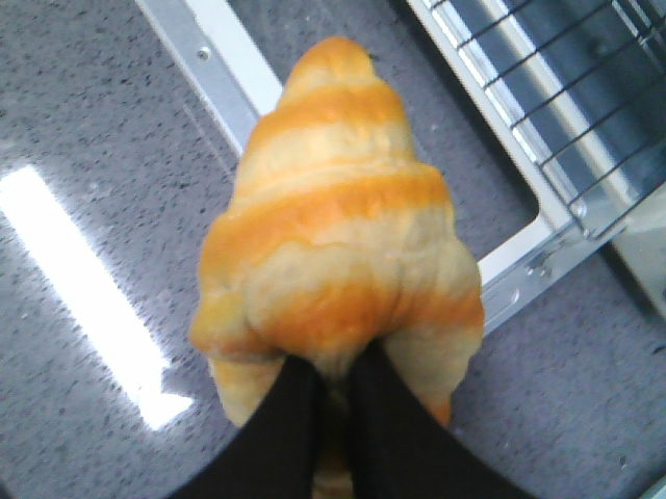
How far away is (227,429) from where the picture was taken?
0.273m

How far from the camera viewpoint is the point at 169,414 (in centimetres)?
26.7

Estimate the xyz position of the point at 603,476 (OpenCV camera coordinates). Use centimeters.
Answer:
(16.4, 14.7, 31.8)

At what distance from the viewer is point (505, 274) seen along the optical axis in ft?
0.936

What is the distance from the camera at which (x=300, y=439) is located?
75 millimetres

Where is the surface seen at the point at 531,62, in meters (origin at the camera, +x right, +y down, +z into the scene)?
(0.113, -0.102, 0.299)

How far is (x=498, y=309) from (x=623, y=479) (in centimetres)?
14.5

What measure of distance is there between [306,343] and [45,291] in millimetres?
216

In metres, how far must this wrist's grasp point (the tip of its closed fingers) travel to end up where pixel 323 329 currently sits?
0.022

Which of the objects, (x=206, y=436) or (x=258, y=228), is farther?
(x=206, y=436)

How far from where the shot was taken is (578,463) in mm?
315

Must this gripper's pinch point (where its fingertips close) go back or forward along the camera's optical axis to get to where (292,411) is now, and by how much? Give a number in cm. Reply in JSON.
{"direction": "back", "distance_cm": 3.5}

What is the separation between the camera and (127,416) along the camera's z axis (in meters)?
0.262

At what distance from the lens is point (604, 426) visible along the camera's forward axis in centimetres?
32.3

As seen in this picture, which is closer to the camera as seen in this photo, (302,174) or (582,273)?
(302,174)

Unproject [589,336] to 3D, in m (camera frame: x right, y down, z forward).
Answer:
(0.162, 0.063, 0.330)

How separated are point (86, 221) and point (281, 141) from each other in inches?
7.69

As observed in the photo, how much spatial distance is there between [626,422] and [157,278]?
0.988 feet

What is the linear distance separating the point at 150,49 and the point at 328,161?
0.227 m

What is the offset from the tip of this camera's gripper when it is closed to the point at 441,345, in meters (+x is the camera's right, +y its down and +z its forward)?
(0.024, -0.007, 0.002)

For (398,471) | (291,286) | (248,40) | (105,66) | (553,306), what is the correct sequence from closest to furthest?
1. (398,471)
2. (291,286)
3. (248,40)
4. (105,66)
5. (553,306)

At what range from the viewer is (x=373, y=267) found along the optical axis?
10.7 cm

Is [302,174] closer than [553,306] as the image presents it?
Yes

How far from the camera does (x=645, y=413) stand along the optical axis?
33.1 centimetres

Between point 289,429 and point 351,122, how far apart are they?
0.070 metres

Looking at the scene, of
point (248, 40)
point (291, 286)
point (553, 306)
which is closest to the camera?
point (291, 286)

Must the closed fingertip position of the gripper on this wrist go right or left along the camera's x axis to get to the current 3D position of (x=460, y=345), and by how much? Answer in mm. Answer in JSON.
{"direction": "right", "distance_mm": 29}
